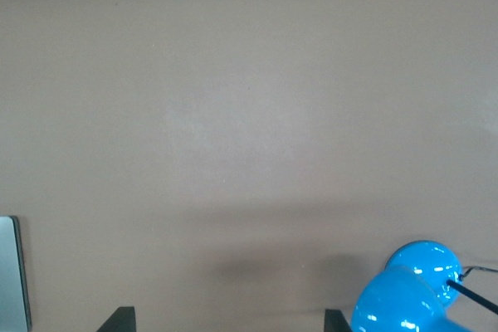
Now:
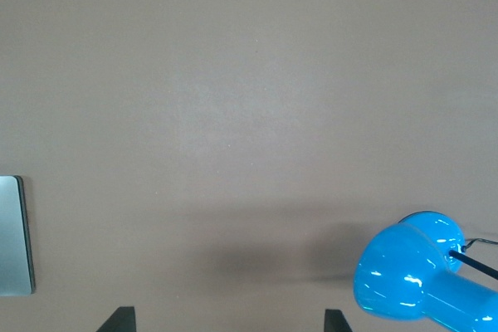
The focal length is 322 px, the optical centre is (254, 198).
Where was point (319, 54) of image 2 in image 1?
[311, 89]
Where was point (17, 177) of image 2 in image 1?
[12, 217]
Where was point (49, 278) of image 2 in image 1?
[46, 317]
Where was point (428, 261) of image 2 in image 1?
[424, 304]
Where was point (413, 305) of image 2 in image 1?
out of view
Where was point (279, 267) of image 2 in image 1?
[277, 300]
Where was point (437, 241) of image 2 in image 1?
[435, 270]
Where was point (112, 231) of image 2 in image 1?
[109, 268]
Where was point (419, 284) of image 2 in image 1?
[416, 331]
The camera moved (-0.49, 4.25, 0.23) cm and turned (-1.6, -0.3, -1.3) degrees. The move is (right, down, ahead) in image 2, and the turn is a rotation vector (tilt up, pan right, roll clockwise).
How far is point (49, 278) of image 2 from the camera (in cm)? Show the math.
In image 1: (46, 317)
Lens distortion: small
Without the rotation = (46, 317) rotated by (1.6, 0.3, 1.3) degrees = (48, 302)
Shift in y = 302 − 278 = 24 px
Pixels from centre = 302 − 198 = 104 px
Depth = (focal length × move down − pixels from centre × move ahead) / shift = (322 × 4.25 − 104 × 0.23) / 24 = (1368.5 − 23.92) / 24 = 1344.58 / 24 = 56.0 cm
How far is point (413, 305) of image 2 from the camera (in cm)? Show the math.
In image 1: out of view, so can't triangulate
Depth by eye ≈ 33.2 cm
